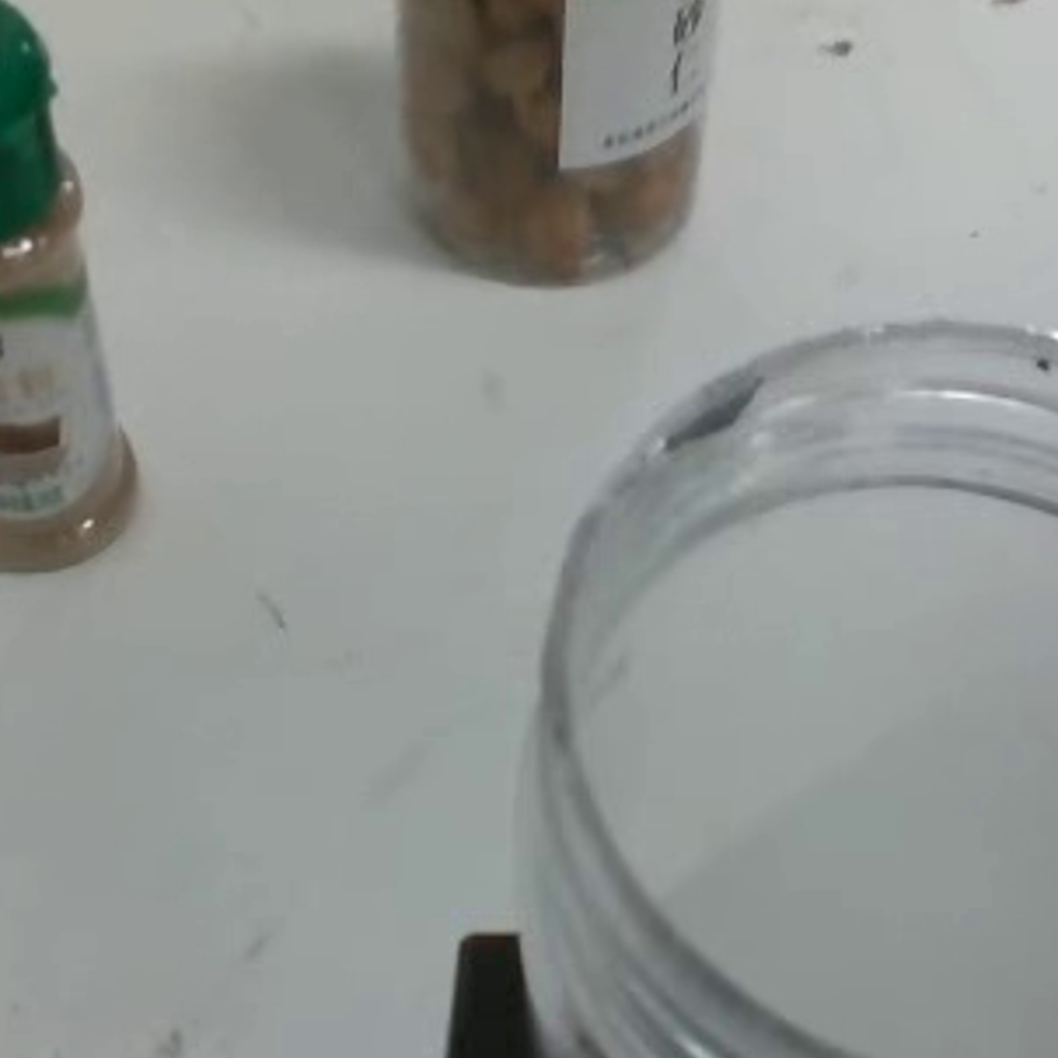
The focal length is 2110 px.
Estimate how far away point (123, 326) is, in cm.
42.9
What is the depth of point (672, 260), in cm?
44.1
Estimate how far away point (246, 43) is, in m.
0.48
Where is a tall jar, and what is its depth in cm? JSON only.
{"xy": [549, 71], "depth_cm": 39.4}
